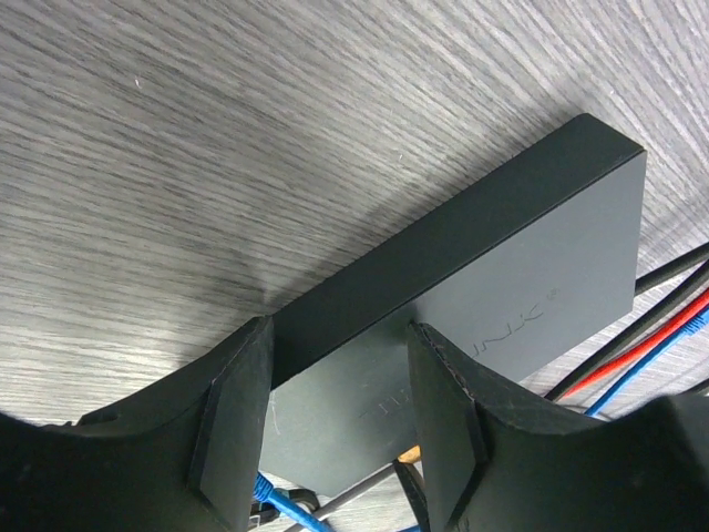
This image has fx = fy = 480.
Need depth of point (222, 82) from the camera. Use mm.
about 103 millimetres
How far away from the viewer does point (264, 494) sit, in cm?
about 19.3 centimetres
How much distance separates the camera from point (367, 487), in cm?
about 28.7 centimetres
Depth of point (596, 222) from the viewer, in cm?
about 15.0 centimetres
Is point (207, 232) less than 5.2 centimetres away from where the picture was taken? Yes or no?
no
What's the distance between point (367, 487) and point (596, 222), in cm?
about 21.2 centimetres
